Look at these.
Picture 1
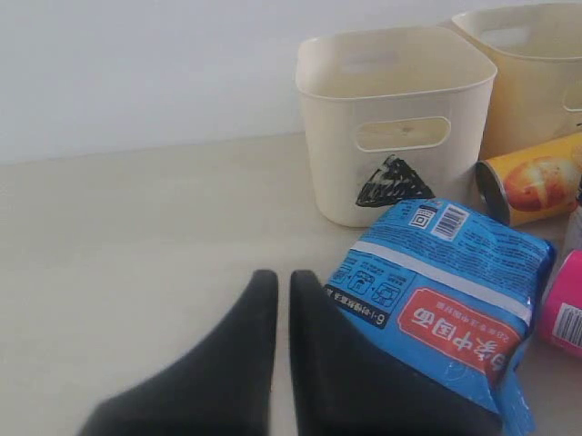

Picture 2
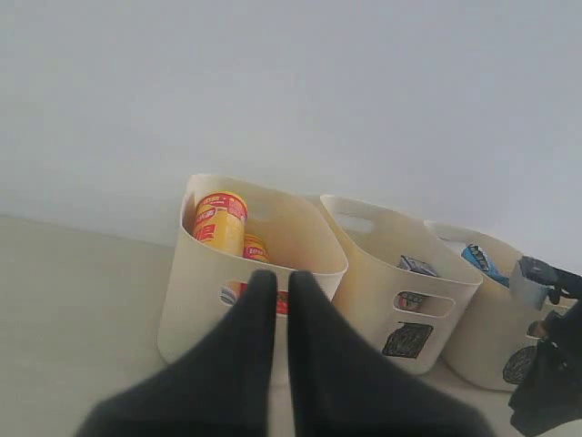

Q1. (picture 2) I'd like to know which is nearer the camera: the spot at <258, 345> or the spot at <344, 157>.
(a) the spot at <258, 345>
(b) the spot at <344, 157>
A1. (a)

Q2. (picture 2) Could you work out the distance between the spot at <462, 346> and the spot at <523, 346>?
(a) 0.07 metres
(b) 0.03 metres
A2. (a)

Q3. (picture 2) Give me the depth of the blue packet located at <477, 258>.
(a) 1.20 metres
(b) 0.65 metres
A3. (b)

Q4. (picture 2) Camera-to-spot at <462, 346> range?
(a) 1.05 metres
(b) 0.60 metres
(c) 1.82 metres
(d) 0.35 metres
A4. (b)

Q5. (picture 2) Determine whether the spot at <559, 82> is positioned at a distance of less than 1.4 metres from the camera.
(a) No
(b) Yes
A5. (b)

